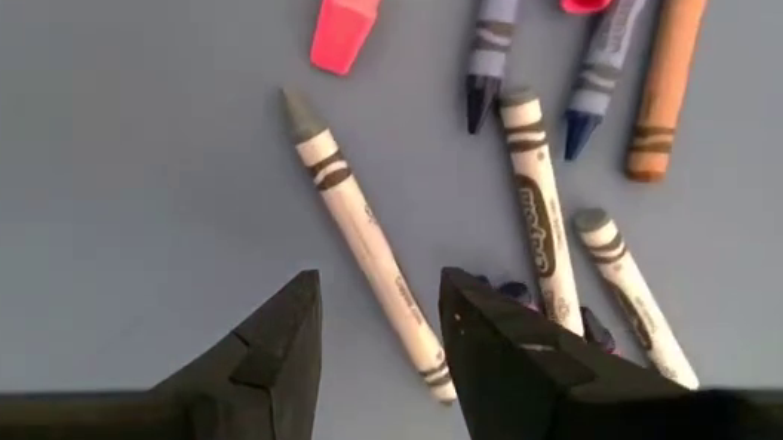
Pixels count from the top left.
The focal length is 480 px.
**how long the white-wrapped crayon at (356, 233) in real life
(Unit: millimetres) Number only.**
90

